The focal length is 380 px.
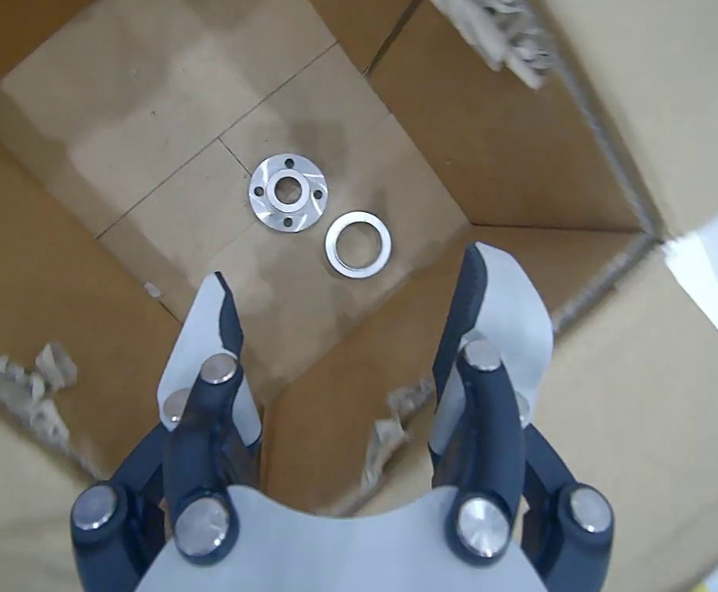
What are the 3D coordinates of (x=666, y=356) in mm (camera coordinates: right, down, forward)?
(137, 28, 167)

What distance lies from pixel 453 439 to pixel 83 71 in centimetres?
30.6

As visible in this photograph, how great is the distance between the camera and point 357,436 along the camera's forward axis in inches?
7.88

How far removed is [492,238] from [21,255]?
0.897 ft

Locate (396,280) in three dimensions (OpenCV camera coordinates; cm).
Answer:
(2.9, -0.9, 30.6)

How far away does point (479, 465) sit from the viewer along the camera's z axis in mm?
69

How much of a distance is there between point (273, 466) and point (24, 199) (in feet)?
0.709

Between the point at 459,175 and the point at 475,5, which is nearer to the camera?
the point at 475,5

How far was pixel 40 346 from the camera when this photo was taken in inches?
6.26

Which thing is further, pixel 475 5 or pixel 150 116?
pixel 150 116

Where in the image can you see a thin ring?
[356, 246]

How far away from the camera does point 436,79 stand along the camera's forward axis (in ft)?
0.640

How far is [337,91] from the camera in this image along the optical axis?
0.262 m

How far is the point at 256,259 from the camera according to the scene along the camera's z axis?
28.2 cm

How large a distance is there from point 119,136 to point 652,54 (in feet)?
0.987

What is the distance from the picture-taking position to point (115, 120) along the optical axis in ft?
0.793

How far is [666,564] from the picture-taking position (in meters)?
0.174
